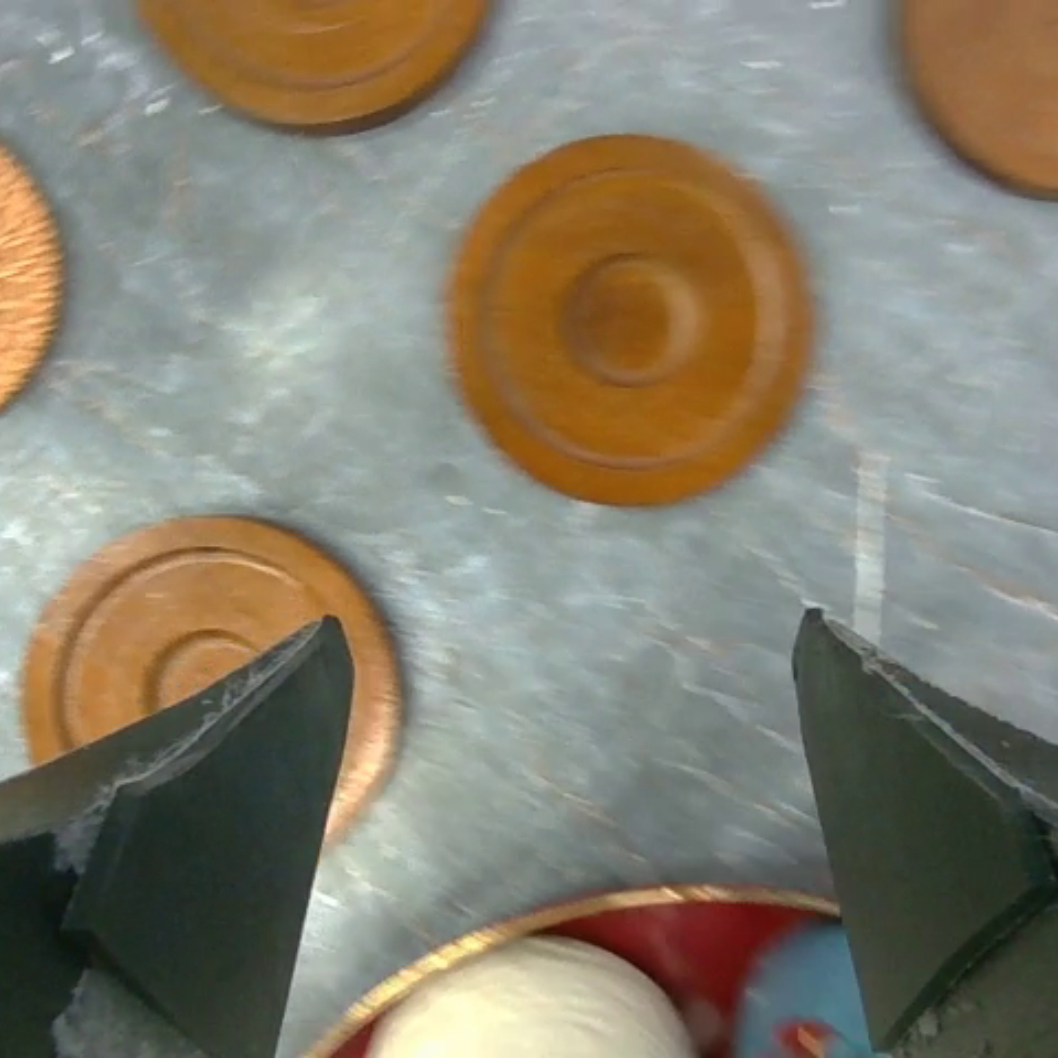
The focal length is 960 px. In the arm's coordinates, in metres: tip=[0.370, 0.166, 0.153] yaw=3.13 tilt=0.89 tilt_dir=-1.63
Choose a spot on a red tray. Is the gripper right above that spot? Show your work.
Red tray: pixel (693, 931)
Spot straight below the gripper: (544, 585)
Offset right in the picture: about 0.045 m
Offset up in the picture: about -0.103 m
Picture right, in the arm's axes = (cos(yaw), sin(yaw)) = (cos(3.13), sin(3.13)) = (-1.000, 0.012)
Picture up, in the arm's axes = (-sin(yaw), cos(yaw)) = (-0.012, -1.000)
Move = offset right * picture right + offset up * picture up = 0.045 * (-1.000, 0.012) + (-0.103) * (-0.012, -1.000) = (-0.044, 0.104) m
New position = tip + move = (0.370, 0.166) + (-0.044, 0.104) = (0.326, 0.270) m
Distance to move = sqrt((-0.044)^2 + 0.104^2) = 0.113 m
Lined up (within 0.02 m)? 0.113 >= 0.02, so no
